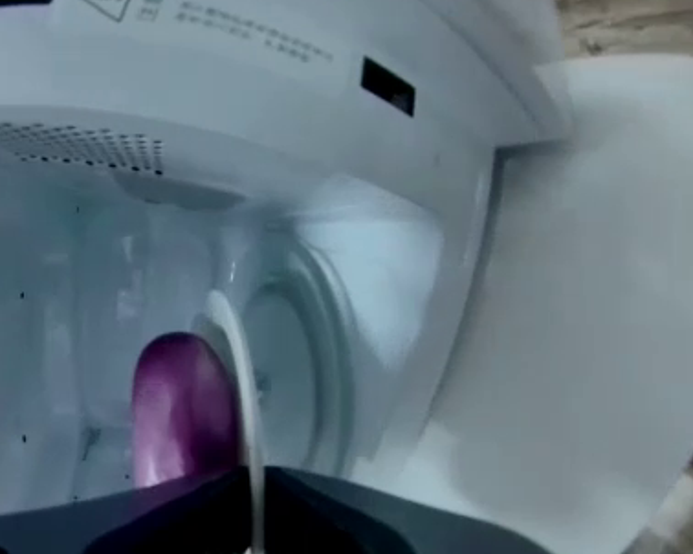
measured distance the purple eggplant at pixel (175,408) to the spot at (112,230)	21.6 centimeters.
the purple eggplant at pixel (175,408) z-depth	8.8 centimeters.
farthest of the spot at (351,175) and the spot at (479,261)	The spot at (479,261).
range to the spot at (461,509)	11.3 centimeters.
shallower of the spot at (112,230) and the spot at (358,351)	The spot at (358,351).
the spot at (475,292) observed depth	12.7 centimeters.
3D distance between the spot at (429,375) and the spot at (475,292)	4.2 centimeters.
the spot at (429,375) z distance from camera	12.8 centimeters.
